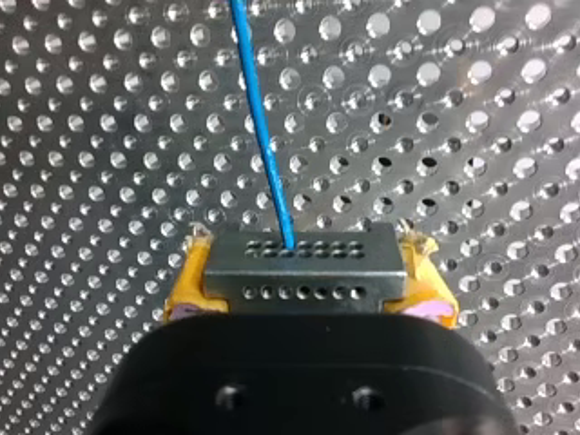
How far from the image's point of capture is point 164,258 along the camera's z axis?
1.027 feet

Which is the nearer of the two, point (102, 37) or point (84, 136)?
point (102, 37)

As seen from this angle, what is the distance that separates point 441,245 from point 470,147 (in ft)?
0.164

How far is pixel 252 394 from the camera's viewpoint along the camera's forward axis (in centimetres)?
7.3

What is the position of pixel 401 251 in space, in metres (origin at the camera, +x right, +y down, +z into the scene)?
(0.026, 0.008, 0.127)

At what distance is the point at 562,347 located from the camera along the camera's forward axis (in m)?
0.260

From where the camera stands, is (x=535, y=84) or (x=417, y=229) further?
(x=417, y=229)

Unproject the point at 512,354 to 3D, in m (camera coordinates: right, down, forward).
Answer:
(0.112, 0.069, 0.271)

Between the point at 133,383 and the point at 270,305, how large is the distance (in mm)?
47

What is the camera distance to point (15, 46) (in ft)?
0.919

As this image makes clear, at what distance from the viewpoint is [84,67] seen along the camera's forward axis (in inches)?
10.73

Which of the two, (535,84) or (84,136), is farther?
(84,136)

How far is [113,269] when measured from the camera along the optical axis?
0.329 meters

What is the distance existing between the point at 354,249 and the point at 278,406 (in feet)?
0.191

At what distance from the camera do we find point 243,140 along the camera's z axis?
26.4 centimetres

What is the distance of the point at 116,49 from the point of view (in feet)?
0.861

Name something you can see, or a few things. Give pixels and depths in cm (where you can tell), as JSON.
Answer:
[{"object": "blue cable", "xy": [260, 127]}, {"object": "grey connector", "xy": [305, 263], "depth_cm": 11.8}]

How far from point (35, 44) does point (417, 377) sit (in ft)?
0.884
